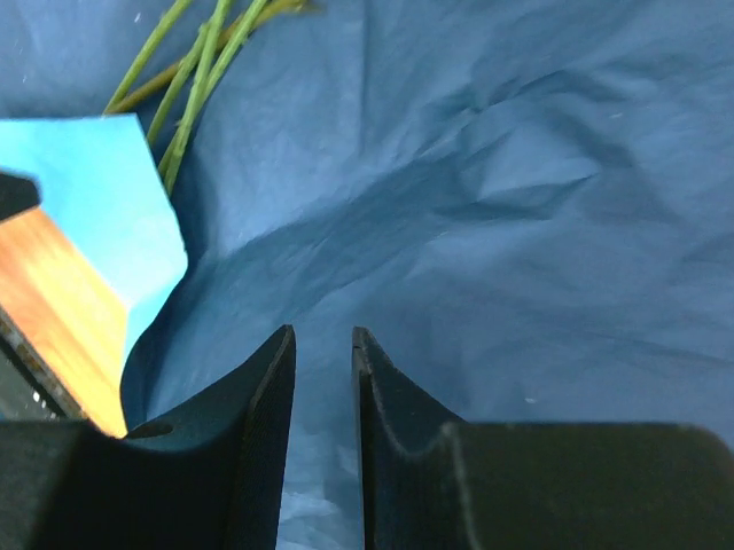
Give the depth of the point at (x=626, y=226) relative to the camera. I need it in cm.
Approximately 17.3 cm
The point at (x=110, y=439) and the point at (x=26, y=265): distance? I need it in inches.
Approximately 14.3 in
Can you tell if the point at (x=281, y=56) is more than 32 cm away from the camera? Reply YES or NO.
NO
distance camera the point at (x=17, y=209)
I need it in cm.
Approximately 15.2 cm
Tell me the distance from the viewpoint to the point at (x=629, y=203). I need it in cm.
Approximately 17.3 cm
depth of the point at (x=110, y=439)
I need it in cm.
Approximately 3.9 cm
